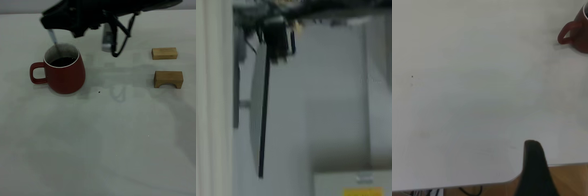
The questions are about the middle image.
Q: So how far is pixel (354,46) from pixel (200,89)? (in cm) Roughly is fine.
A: Pixel (354,46) and pixel (200,89) sit about 271 centimeters from each other.
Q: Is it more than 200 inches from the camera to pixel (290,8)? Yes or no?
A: No.
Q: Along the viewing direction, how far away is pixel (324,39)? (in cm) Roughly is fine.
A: Seen from the camera, pixel (324,39) lies at a depth of 341 centimeters.
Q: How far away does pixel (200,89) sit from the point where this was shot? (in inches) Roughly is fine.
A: The depth of pixel (200,89) is 30 inches.
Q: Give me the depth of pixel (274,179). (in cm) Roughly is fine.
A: Looking through the camera, pixel (274,179) is about 351 centimeters away.
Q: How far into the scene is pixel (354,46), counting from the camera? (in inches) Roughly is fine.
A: The range from the camera to pixel (354,46) is 134 inches.
